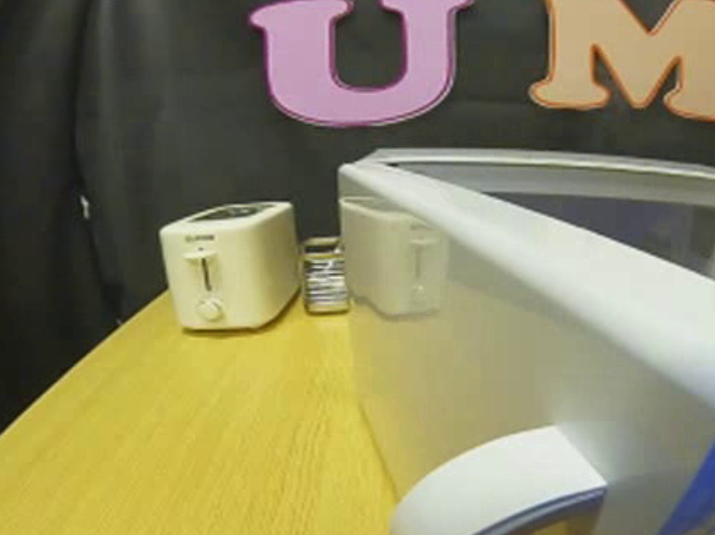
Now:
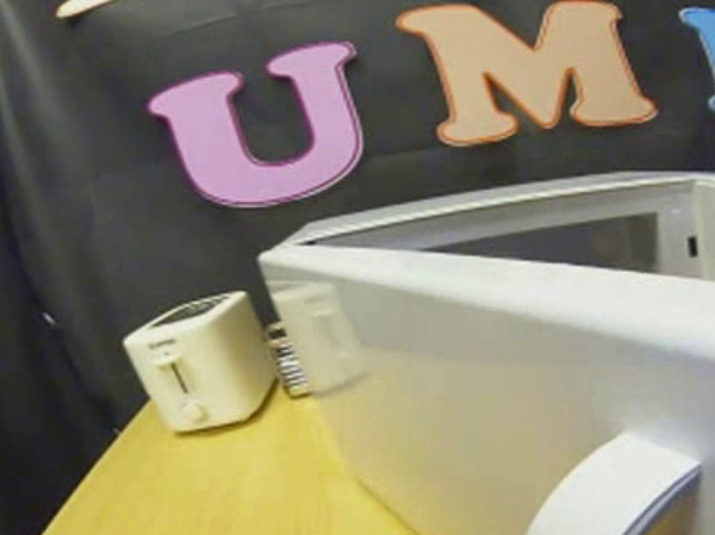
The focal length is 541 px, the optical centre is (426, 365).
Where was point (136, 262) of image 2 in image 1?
[191, 158]
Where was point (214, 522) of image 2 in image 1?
[208, 425]
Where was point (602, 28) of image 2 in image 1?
out of view
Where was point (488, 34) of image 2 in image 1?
[609, 11]
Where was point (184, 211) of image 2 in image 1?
[254, 118]
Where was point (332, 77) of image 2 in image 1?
[442, 20]
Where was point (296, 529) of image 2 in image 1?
[290, 447]
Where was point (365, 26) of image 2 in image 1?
out of view
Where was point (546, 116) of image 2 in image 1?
[639, 97]
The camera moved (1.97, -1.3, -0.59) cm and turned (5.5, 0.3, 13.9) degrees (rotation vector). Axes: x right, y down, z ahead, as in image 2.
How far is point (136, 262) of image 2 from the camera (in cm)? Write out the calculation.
In image 1: (191, 158)
Lens distortion: too large to triangulate
Depth: about 72.1 cm
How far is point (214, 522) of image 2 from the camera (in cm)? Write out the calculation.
In image 1: (208, 425)
Lens distortion: too large to triangulate
Depth: about 42.4 cm
